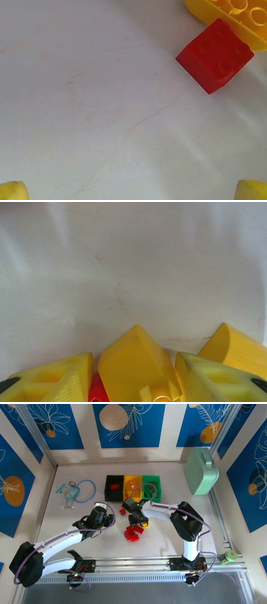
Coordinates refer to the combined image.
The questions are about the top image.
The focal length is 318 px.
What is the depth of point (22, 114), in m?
0.175
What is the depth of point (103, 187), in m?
0.170
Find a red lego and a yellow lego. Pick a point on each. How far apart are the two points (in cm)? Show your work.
Red lego: at (214, 56), depth ≈ 18.3 cm
Yellow lego: at (237, 7), depth ≈ 19.7 cm
Gap in the image plane ≈ 3.6 cm
Depth gap = 19.7 − 18.3 = 1.4 cm
Distance = √(gap in the image plane² + depth gap²) = √(3.6² + 1.4²) = 3.9 cm
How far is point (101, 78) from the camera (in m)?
0.189
